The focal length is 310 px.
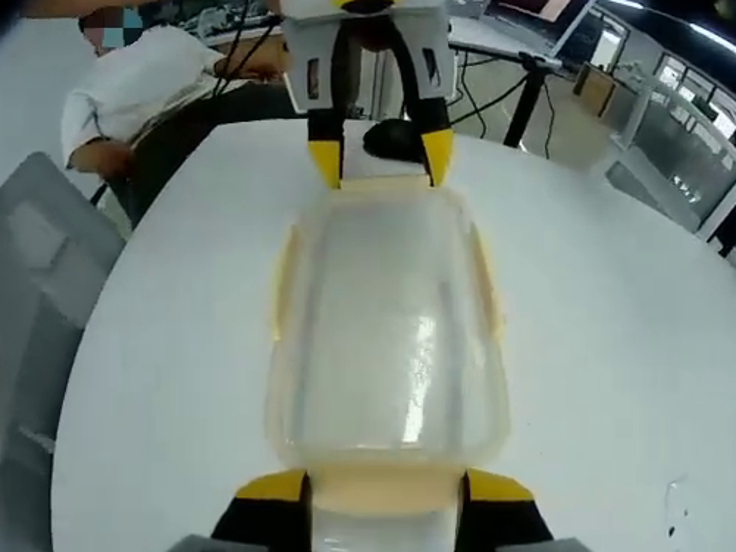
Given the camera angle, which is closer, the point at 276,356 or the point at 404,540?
the point at 404,540

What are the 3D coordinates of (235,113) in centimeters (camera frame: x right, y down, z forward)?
(-30.8, -39.2, 60.9)

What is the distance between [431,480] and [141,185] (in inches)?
27.14

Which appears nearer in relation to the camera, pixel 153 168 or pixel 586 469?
pixel 586 469

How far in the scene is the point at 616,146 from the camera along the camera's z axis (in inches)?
30.22

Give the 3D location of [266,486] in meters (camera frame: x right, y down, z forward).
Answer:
(-0.035, 0.069, 0.081)

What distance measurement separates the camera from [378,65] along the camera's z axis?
1.396 m

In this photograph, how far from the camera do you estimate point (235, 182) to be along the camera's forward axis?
1.036 feet

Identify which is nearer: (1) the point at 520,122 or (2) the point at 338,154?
(2) the point at 338,154

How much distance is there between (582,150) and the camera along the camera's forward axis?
6.923ft

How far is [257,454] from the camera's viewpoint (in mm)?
164

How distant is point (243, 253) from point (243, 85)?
701 mm

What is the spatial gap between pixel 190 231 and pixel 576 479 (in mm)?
405

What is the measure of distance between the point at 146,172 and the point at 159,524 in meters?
0.645

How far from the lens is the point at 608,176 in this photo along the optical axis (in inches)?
32.45

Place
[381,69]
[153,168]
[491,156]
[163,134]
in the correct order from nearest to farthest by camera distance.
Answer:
[491,156]
[153,168]
[163,134]
[381,69]

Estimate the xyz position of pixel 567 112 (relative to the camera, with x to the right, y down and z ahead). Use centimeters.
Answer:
(226.5, -203.9, 270.3)

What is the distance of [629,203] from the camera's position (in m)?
0.383

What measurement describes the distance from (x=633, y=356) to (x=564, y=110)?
12.506 feet

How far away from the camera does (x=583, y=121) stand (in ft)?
8.789

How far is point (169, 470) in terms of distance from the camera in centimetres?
14.8

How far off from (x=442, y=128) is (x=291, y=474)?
0.204m

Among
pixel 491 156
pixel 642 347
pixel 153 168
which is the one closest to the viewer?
pixel 642 347
